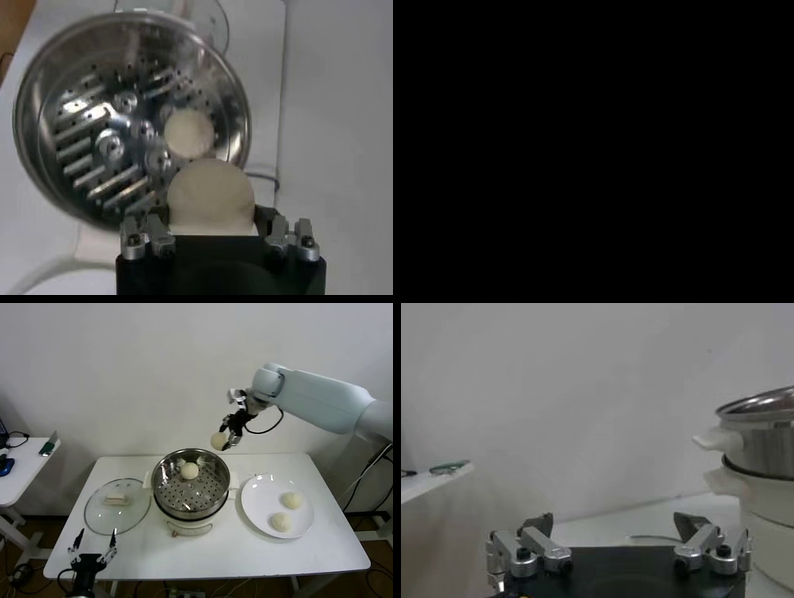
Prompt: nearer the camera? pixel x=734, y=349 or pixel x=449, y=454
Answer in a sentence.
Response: The nearer one is pixel x=734, y=349.

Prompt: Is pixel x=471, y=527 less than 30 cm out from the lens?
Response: no

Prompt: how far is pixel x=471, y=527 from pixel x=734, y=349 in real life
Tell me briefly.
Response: roughly 80.4 cm

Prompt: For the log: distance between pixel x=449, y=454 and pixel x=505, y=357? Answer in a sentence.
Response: I get 30.1 cm.

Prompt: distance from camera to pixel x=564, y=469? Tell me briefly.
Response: Somewhere near 76.8 cm.

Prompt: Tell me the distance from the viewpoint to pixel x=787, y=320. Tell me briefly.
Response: 64.7 cm.

